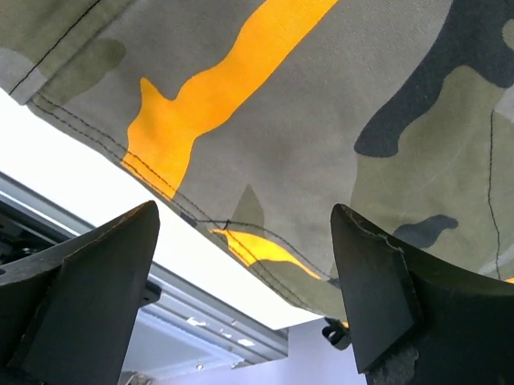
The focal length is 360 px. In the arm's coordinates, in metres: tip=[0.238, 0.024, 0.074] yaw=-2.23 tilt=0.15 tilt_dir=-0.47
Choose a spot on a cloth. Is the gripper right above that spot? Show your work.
Cloth: pixel (373, 79)
Where the gripper would land: (250, 140)
Offset right in the picture ≈ 0.055 m
Offset up in the picture ≈ 0.036 m
Picture right, in the arm's axes = (cos(yaw), sin(yaw)) = (cos(-2.23), sin(-2.23)) = (-0.612, -0.790)
Picture up, in the arm's axes = (-sin(yaw), cos(yaw)) = (0.790, -0.612)
Move = offset right · picture right + offset up · picture up = 0.055 · (-0.612, -0.790) + 0.036 · (0.790, -0.612) = (-0.005, -0.065) m
Target = tip + move = (0.238, 0.024) + (-0.005, -0.065) = (0.233, -0.041) m
Length of the move = √((-0.005)² + (-0.065)²) = 0.065 m
Lined up (within 0.02 m)? 0.065 ≥ 0.02, so no
